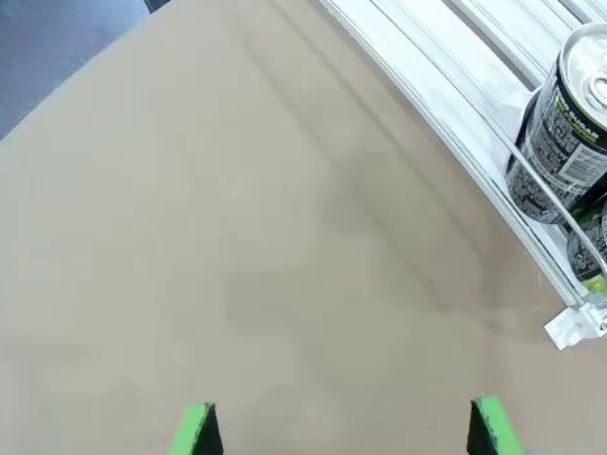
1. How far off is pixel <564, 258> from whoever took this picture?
roughly 23 cm
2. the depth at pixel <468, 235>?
roughly 26 cm
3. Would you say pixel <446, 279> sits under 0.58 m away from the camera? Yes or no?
yes
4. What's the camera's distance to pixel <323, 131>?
roughly 29 cm
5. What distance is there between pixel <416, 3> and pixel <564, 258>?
roughly 20 cm
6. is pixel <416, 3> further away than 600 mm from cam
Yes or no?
no
